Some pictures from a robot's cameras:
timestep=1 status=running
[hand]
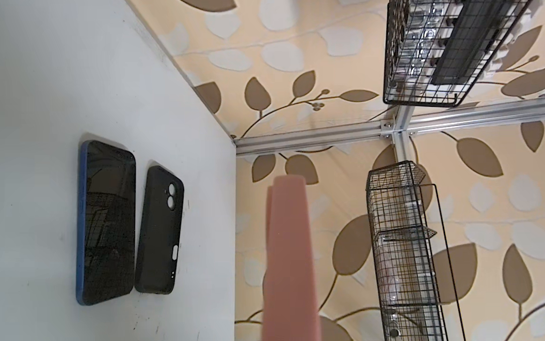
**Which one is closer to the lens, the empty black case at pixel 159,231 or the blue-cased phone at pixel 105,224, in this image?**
blue-cased phone

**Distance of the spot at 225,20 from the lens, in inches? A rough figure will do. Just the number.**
19

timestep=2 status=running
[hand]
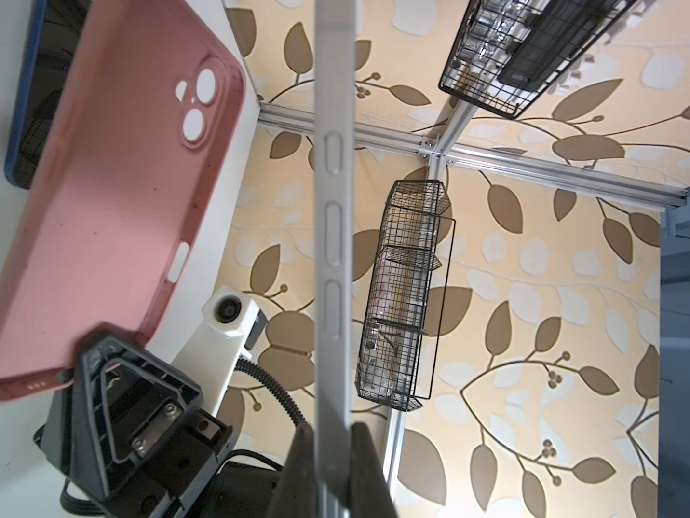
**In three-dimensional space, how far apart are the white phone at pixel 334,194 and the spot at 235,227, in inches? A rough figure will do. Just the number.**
28

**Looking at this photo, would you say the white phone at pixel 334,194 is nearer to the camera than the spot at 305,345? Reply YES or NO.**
YES

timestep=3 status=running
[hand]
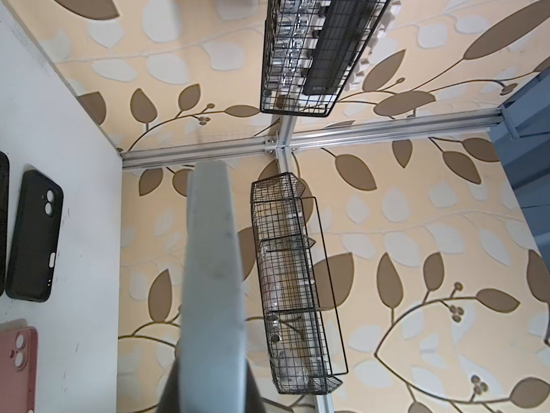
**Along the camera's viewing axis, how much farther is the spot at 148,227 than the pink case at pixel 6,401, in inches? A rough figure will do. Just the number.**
18

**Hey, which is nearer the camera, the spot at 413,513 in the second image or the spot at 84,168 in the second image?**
spot at 84,168 in the second image

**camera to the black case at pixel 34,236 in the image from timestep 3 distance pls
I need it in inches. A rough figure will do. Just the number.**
14

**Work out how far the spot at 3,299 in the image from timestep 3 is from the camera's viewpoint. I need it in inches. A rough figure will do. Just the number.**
12

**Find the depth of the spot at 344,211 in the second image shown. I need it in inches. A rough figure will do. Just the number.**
3

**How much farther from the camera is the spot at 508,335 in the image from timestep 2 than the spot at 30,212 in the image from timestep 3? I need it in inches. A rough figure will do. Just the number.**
14

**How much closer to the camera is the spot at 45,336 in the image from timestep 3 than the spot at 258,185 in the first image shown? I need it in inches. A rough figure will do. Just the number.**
18

